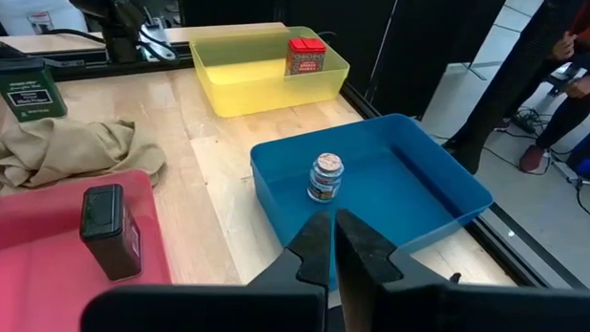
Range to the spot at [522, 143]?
199.5 centimeters

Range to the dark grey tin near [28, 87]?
42.1 centimeters

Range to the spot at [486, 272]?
36.8 centimeters

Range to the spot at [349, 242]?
7.7 centimeters

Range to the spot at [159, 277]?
31.7 centimeters

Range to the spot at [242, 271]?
33.3 centimeters

